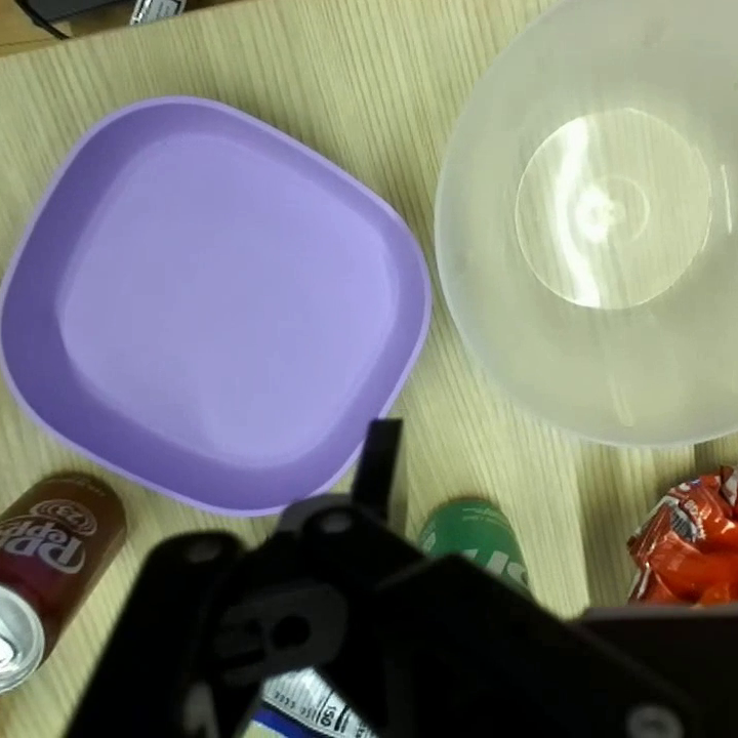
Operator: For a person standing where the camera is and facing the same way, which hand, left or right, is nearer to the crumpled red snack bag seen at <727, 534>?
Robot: right
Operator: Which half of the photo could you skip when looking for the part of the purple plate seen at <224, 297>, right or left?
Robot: right
